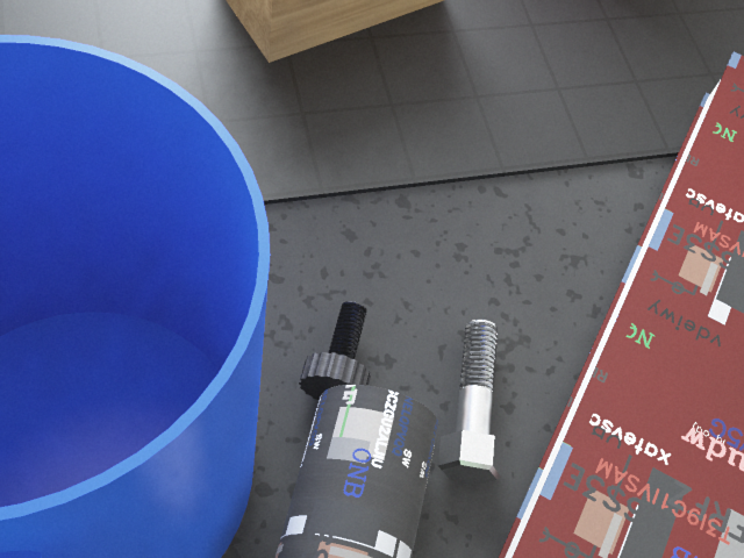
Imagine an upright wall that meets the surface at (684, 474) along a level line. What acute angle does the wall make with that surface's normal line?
0 degrees.
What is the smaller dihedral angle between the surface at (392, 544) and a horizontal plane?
37 degrees.
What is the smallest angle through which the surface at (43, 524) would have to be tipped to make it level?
90 degrees.
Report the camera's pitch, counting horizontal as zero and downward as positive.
60 degrees.
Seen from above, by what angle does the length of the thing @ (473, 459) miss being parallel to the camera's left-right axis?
82 degrees.
